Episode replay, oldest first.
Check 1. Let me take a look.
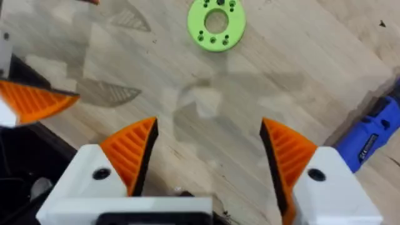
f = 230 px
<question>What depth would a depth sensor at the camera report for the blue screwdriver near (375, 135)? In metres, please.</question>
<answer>0.35 m</answer>
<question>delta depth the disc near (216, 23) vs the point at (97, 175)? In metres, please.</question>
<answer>0.25 m</answer>
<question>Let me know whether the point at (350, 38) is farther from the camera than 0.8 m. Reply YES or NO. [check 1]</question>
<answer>NO</answer>
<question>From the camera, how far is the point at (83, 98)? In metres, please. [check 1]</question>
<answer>0.40 m</answer>
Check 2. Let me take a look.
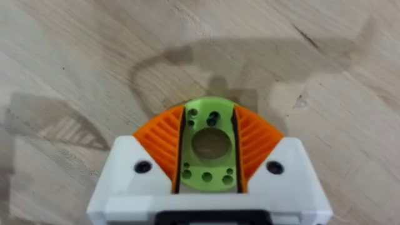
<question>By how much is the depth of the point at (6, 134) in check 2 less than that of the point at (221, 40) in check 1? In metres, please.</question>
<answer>0.12 m</answer>
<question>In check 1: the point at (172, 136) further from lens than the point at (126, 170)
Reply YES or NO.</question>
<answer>YES</answer>
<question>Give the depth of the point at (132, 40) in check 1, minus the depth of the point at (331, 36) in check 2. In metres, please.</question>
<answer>0.17 m</answer>
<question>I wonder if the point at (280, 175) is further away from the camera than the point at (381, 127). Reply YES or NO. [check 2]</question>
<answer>NO</answer>
